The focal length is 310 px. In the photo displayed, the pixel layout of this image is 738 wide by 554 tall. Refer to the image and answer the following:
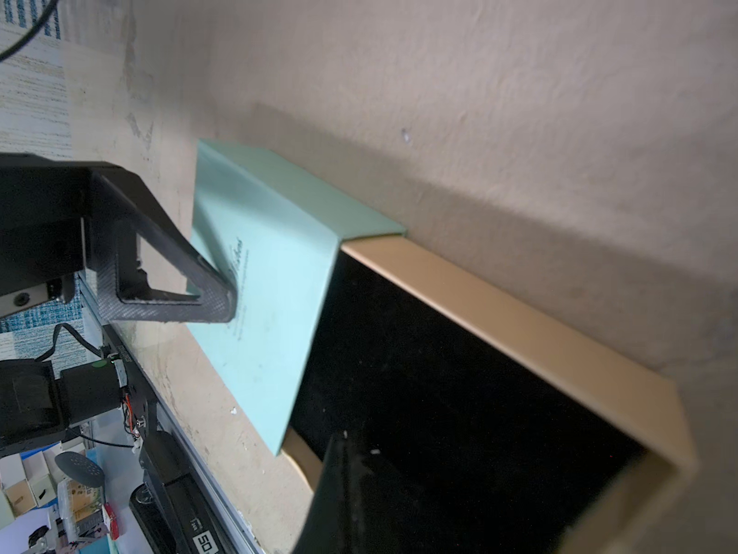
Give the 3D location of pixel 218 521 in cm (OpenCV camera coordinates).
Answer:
(-13.5, 20.4, 27.0)

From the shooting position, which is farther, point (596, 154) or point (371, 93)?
point (371, 93)

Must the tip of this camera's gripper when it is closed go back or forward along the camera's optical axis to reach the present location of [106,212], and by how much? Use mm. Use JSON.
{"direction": "forward", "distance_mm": 34}

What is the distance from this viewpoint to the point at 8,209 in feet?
0.354

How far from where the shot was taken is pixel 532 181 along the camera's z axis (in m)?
0.087

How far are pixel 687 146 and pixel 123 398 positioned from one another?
0.524 meters

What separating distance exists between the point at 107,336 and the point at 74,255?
15.29 inches

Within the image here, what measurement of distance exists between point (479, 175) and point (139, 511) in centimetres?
41.7

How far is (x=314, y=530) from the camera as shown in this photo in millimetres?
61

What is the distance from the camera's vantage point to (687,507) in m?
0.079

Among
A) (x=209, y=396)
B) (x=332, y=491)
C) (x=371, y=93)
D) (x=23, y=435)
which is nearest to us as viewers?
(x=332, y=491)

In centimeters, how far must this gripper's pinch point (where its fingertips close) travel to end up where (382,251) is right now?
5.8

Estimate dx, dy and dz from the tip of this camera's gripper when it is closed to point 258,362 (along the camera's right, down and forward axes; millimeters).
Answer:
(-38, -18, 26)

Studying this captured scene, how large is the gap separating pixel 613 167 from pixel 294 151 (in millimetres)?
117

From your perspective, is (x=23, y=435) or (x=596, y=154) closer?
(x=596, y=154)

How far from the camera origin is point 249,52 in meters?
0.153

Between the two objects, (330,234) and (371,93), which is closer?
(330,234)

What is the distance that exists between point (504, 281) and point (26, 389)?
48.3 cm

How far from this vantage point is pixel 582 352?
76 mm

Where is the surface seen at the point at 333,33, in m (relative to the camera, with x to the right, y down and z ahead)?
(-0.014, -0.088, 0.119)

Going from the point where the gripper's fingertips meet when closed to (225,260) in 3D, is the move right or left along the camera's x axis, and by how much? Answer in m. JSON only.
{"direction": "left", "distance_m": 0.054}

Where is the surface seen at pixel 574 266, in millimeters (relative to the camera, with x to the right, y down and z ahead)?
(53, -3, 84)

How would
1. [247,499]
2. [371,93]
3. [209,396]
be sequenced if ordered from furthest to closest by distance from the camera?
1. [209,396]
2. [247,499]
3. [371,93]

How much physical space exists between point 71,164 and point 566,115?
182mm

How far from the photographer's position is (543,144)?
8.4 centimetres

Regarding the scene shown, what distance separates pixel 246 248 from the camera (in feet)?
0.379

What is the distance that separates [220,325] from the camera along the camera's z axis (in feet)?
0.444
